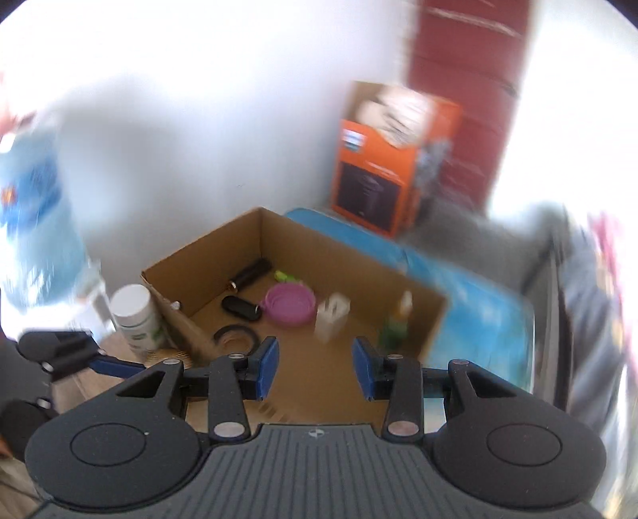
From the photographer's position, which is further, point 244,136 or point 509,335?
point 244,136

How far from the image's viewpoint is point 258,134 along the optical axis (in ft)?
3.457

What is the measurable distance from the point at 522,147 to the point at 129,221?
2.011 meters

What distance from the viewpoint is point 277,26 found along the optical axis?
80.9cm

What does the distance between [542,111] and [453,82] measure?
590mm

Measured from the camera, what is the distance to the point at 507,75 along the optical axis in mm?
1194

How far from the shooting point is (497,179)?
1.589m

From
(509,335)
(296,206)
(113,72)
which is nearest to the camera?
(509,335)

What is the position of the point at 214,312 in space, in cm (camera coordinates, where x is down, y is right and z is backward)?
(5.7, -14.6, -40.4)

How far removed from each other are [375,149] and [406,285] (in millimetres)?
1063

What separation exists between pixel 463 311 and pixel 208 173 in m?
0.910

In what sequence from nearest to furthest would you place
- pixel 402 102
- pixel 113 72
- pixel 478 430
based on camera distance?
pixel 478 430, pixel 113 72, pixel 402 102

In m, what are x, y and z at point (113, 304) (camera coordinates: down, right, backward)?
(0.034, -0.221, -0.267)

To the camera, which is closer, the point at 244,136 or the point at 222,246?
the point at 222,246

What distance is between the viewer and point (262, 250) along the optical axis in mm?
472

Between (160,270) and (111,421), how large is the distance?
30.3cm

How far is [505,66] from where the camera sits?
1.169 meters

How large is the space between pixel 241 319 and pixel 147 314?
0.483 ft

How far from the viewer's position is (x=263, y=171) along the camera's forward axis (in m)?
1.180

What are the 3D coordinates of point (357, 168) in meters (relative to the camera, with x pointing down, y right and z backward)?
(-0.496, 0.191, -1.359)

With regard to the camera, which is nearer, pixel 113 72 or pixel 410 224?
pixel 113 72

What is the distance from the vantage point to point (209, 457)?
0.146 feet

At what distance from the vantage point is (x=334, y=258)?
396 millimetres
